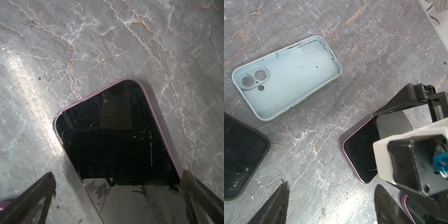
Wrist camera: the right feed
Judging by eye, the pale blue phone case seen at [287, 79] is 0.198 meters from the camera.
The estimated width of the pale blue phone case seen at [287, 79] is 0.078 meters.
At its longest, the pale blue phone case seen at [287, 79] measures roughly 0.154 meters.
